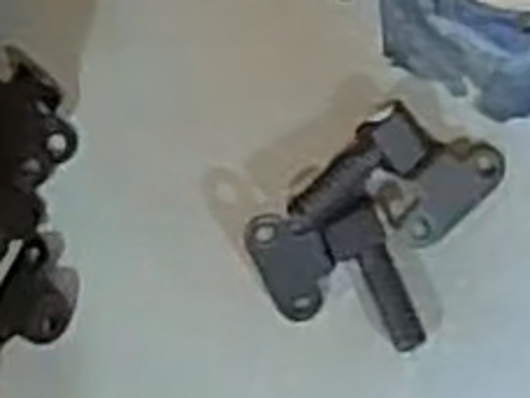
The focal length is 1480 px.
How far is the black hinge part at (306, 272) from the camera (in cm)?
33.2
